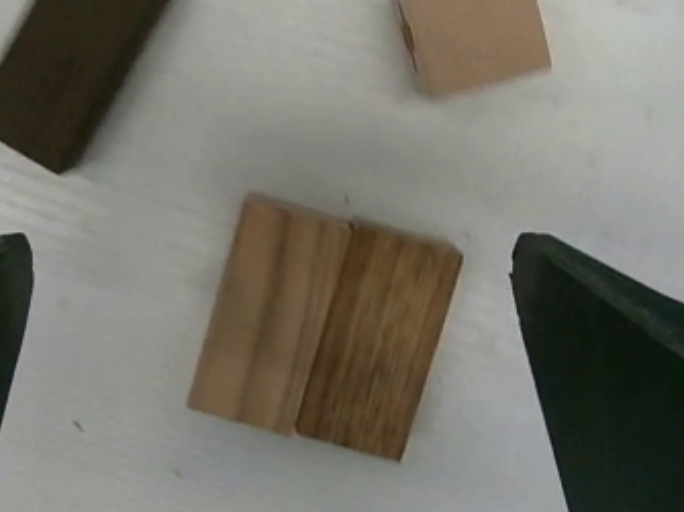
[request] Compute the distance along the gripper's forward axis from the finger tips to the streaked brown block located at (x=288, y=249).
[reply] 0.029 metres.
